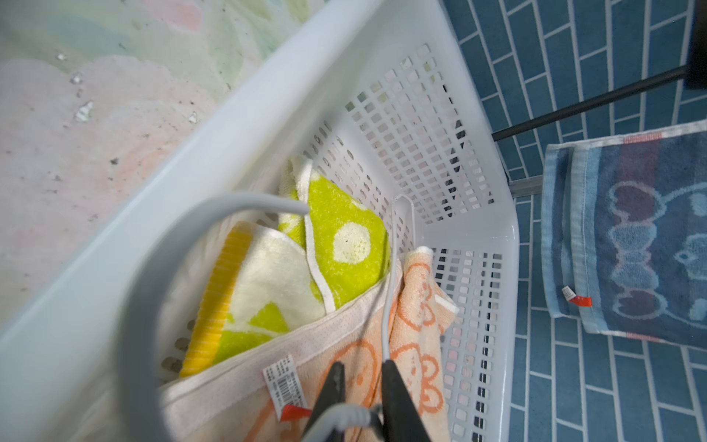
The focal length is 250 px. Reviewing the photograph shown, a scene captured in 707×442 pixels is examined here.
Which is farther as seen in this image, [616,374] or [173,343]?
[616,374]

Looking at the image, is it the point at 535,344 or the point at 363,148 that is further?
the point at 535,344

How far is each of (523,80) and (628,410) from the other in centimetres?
55.4

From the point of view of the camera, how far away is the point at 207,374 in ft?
0.39

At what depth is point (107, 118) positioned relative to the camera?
12.3 centimetres

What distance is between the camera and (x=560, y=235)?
33.6 centimetres

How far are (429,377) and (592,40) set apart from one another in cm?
55.3

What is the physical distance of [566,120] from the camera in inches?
20.17

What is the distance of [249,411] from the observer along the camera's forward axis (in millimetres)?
122

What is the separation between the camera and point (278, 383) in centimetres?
12.9

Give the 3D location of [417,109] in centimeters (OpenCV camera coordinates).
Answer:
(5.1, -9.4, 20.9)

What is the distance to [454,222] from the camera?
0.28 meters

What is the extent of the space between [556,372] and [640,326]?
226mm

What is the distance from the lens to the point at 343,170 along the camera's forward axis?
0.23 meters

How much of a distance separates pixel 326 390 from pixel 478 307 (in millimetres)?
215

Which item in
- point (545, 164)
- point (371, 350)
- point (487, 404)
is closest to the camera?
point (371, 350)

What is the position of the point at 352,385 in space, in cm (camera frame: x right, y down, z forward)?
(-0.3, 9.2, 15.7)

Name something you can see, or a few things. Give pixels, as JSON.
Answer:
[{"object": "grey hanger", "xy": [389, 290]}]
